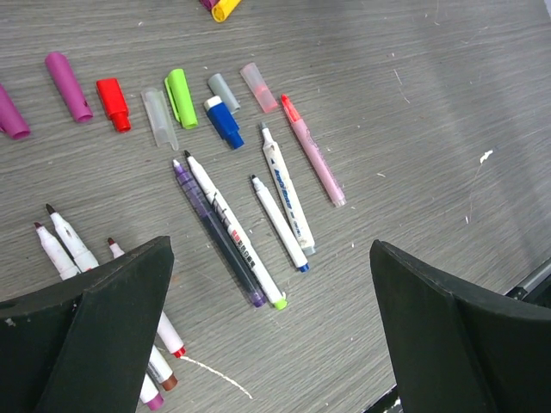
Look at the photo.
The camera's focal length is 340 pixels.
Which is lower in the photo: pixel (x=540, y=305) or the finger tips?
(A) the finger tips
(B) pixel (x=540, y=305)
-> (B)
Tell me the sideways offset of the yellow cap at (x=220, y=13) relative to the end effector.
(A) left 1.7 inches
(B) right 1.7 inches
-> (A)
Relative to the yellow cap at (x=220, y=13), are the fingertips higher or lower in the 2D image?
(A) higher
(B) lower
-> (B)
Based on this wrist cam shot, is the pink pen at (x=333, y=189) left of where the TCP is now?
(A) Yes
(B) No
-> (B)
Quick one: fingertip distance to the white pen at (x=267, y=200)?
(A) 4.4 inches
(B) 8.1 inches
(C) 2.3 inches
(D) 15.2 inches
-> (A)
